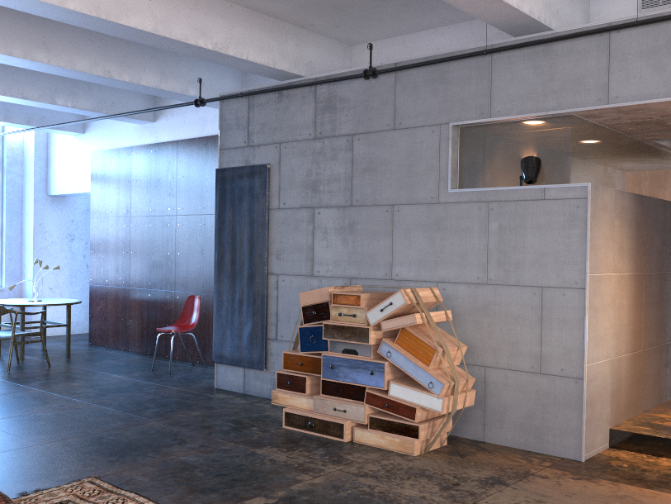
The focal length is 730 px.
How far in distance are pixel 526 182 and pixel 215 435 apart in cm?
337

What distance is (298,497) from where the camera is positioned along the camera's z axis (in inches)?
184

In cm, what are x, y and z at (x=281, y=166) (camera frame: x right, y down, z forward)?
(-57, -90, 775)

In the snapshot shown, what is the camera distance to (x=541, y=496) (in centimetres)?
472

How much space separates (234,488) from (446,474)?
1.51 metres

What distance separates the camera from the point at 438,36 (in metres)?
7.72

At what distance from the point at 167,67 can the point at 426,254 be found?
4232 millimetres

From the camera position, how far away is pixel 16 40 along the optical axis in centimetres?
743

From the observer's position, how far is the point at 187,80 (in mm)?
9010

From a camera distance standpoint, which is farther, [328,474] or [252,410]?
[252,410]

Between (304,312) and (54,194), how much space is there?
26.2ft

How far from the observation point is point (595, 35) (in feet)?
18.2

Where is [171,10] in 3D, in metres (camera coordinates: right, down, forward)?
(-1.47, -2.15, 6.62)

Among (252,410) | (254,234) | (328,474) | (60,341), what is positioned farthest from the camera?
(60,341)

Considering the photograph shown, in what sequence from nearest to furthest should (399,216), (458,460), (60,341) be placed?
(458,460), (399,216), (60,341)

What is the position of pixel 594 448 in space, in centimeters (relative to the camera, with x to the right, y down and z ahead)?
(206, 156, 572)

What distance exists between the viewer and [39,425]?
6.56m

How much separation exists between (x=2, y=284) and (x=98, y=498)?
31.4ft

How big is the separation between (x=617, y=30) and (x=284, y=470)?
13.2 ft

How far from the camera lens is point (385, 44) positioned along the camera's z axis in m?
8.18

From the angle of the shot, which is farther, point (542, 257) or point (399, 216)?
point (399, 216)

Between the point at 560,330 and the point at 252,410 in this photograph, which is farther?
the point at 252,410

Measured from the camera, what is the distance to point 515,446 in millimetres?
5926
